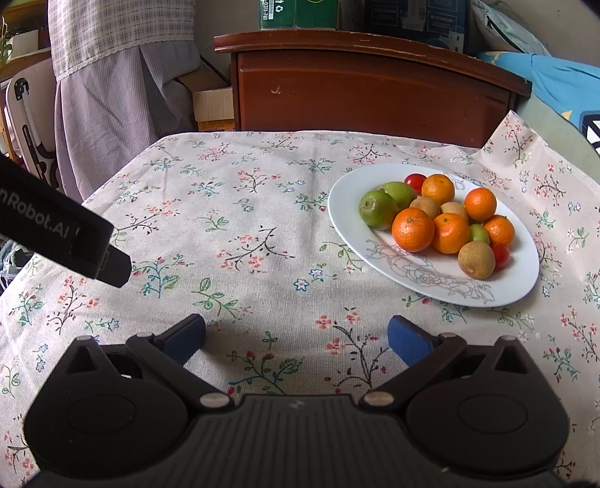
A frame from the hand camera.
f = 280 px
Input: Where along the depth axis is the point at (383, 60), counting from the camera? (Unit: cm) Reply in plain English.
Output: In camera coordinates, the point at (383, 60) has a depth of 30.9cm.
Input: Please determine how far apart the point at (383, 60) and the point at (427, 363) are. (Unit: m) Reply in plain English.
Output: The vector from the point at (383, 60) to the point at (427, 363) has a length of 0.393m.
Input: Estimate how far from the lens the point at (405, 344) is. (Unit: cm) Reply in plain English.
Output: Relative to the camera, the point at (405, 344) sits at a depth of 11.0cm.
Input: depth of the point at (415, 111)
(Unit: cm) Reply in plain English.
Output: The camera is separated from the point at (415, 111) by 35.3cm.
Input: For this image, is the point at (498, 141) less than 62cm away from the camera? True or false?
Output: True
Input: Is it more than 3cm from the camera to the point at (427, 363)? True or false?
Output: True
